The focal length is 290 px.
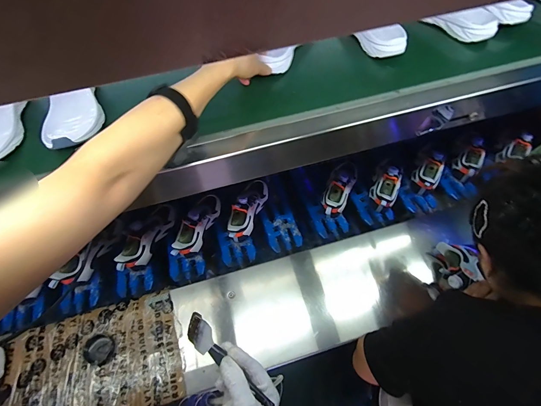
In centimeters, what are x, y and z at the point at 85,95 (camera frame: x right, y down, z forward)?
(-29.5, -17.1, 46.8)

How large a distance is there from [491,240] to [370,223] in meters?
0.36

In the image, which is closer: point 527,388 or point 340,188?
point 527,388

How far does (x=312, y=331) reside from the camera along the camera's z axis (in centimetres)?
121.0

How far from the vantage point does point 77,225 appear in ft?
0.89

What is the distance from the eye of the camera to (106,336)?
26.20 inches

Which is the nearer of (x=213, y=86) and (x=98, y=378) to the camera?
(x=213, y=86)

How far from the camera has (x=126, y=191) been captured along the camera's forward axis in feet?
1.04

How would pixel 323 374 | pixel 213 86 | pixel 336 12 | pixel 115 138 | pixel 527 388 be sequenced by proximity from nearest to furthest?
pixel 336 12, pixel 115 138, pixel 213 86, pixel 527 388, pixel 323 374

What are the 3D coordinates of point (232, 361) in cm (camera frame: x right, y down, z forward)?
(-5.2, 21.2, 39.3)

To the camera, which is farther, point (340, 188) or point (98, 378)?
point (340, 188)

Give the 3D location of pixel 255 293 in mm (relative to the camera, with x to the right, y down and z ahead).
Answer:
(-66, 379, 1231)

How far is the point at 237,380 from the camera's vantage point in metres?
0.38

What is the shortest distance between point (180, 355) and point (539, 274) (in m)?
0.68

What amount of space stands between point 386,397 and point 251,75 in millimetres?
694

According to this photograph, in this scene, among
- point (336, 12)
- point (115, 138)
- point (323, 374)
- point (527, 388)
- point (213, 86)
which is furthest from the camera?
point (323, 374)

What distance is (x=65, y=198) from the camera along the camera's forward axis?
0.26 metres

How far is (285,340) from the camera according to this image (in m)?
1.22

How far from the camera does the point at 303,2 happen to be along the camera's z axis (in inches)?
6.15

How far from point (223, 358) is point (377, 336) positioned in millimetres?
368

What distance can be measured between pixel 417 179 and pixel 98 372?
92.9 centimetres

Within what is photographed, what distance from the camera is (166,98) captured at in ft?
1.14

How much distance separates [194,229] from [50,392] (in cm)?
45.6
